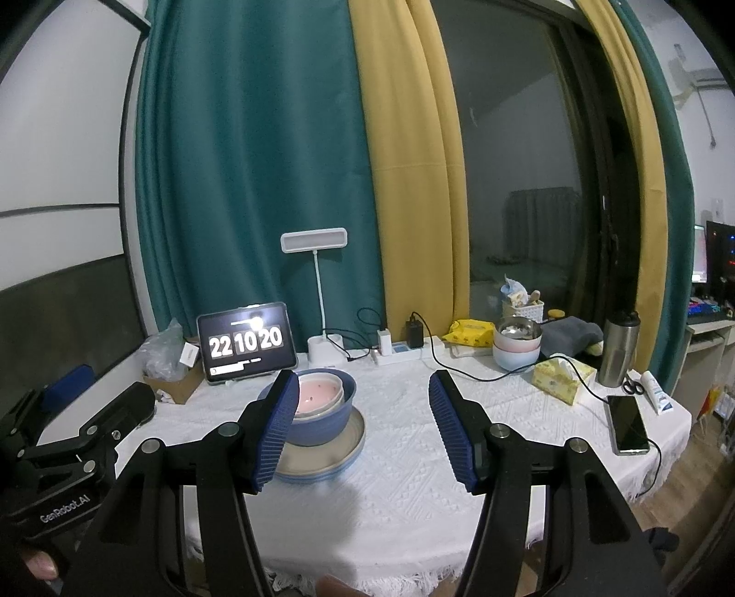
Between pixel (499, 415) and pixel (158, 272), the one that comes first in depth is pixel (499, 415).
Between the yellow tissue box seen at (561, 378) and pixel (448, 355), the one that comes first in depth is the yellow tissue box seen at (561, 378).
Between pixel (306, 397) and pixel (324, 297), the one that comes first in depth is pixel (306, 397).
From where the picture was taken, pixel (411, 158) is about 24 inches away.
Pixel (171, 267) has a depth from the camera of 26 inches.
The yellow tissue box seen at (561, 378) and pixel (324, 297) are 23 inches apart.
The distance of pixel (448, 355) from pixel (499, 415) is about 11 inches.
